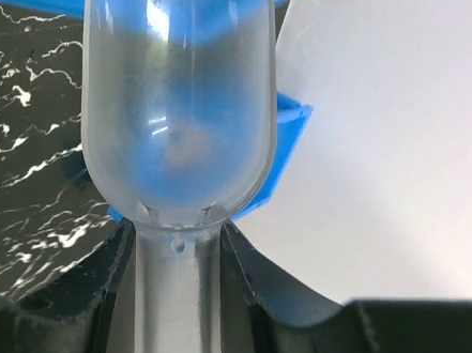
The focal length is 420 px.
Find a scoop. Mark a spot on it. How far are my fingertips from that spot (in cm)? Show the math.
Where the fingertips would meet: at (173, 204), depth ≈ 14.9 cm
Scoop: at (177, 81), depth ≈ 12.7 cm
Ahead = object depth − fingertip depth = 12.7 − 14.9 = -2.2 cm
Right of the fingertips ≈ 0.1 cm
Down from the fingertips ≈ -4.0 cm
Distance = √(ahead² + right² + down²) = √((-2.2)² + 0.1² + (-4.0)²) = 4.6 cm
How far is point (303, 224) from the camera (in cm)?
69.8
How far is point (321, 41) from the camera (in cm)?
58.1
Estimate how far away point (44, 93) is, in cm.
34.5
